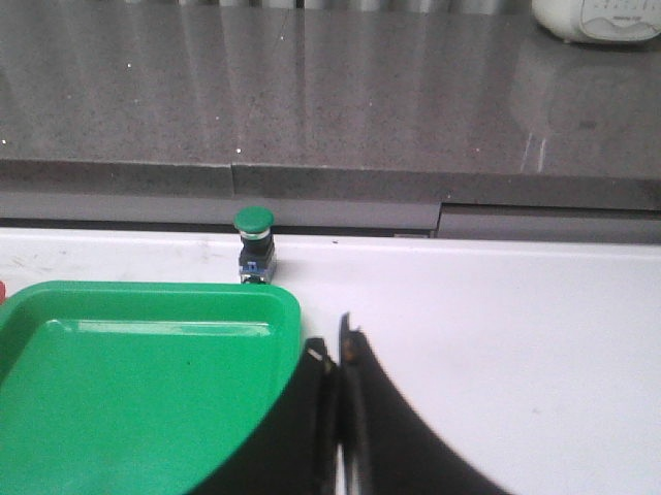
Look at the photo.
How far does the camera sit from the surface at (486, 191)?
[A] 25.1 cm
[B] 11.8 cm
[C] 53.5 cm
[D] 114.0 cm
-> C
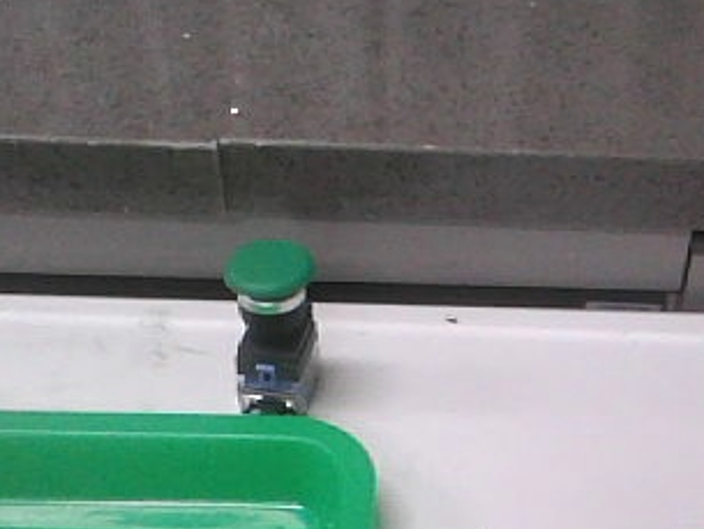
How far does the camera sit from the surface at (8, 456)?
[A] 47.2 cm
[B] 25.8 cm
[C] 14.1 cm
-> A
